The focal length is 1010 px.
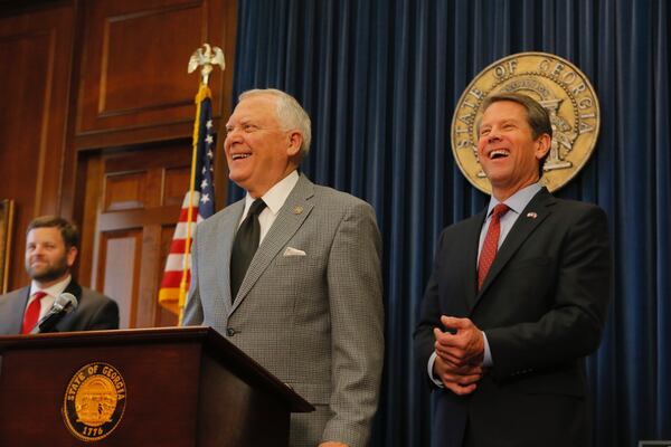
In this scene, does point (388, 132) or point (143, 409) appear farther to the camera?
point (388, 132)

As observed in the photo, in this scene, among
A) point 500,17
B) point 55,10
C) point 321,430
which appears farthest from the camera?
point 55,10

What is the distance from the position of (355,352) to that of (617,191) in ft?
7.69

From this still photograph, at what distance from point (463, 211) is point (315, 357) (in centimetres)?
240

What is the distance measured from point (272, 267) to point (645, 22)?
2736 millimetres

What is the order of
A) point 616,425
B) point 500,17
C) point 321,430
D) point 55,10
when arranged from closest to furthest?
point 321,430 < point 616,425 < point 500,17 < point 55,10

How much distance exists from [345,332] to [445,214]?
244cm

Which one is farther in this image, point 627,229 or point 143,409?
point 627,229

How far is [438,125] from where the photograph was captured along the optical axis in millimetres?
5227

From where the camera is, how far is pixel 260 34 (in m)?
5.95

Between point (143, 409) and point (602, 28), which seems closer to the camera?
point (143, 409)

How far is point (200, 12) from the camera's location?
6.38 m

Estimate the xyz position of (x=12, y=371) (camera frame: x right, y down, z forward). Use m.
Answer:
(-0.75, 0.34, 2.33)

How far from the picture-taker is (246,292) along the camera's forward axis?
9.21 ft

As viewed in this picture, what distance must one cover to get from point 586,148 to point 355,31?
1627 mm

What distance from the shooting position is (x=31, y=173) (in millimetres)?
6758

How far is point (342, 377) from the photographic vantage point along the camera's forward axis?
2.72 m

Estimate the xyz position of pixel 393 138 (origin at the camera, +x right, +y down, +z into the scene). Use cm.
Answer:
(31, -46, 538)

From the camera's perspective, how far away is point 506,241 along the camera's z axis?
311 centimetres

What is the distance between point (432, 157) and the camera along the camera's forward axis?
5242 mm

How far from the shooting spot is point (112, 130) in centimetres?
650

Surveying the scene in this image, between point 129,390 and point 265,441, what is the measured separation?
0.42 meters

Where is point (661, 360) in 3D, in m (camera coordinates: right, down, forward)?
(1.38, 0.58, 4.26)
